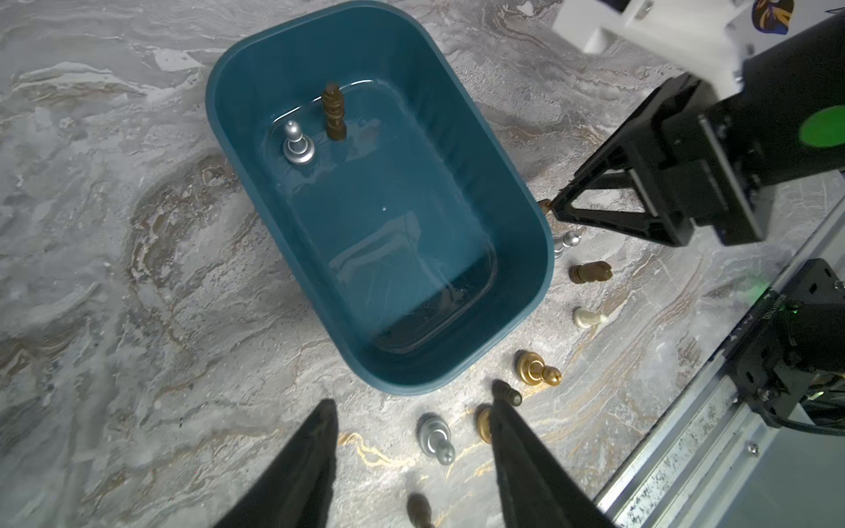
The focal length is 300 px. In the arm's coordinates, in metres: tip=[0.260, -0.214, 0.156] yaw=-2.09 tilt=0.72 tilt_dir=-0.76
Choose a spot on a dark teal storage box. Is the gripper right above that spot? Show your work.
Dark teal storage box: pixel (228, 122)
Spot straight below the gripper: (379, 361)
Error right in the picture ≈ -0.107 m
Error up in the picture ≈ 0.146 m
Picture right, in the arm's axes = (cos(yaw), sin(yaw)) = (cos(-2.09), sin(-2.09)) = (-0.496, -0.868)
Picture up, in the arm's axes = (-sin(yaw), cos(yaw)) = (0.868, -0.496)
Move = error right × picture right + error up × picture up = -0.107 × (-0.496, -0.868) + 0.146 × (0.868, -0.496) = (0.180, 0.020) m
New position = tip + move = (0.260, -0.214) + (0.180, 0.020) = (0.440, -0.194) m
Distance to move = √(0.180² + 0.020²) = 0.181 m
Lined up (within 0.02 m)? 0.181 ≥ 0.02, so no
